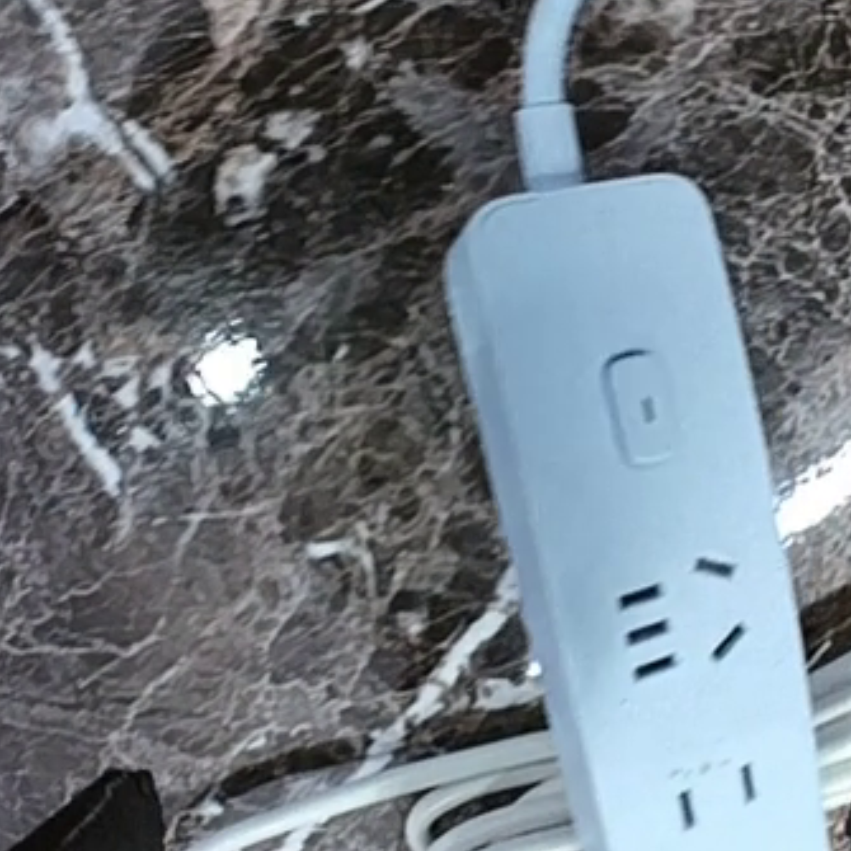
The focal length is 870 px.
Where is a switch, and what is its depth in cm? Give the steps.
Pixel: (638, 387)
Endpoints: (631, 353), (653, 462)
Span in the image = √((653 − 631)² + (462 − 353)²) = 111 px
Physical span ≈ 1.8 cm
Depth = focal length × physical span ÷ span in the image = 870 × 1.8 ÷ 111 = 14.1 cm
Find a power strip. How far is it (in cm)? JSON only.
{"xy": [595, 318], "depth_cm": 14.0}
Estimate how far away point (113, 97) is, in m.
0.17
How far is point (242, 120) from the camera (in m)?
0.17
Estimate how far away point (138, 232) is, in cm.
17.7
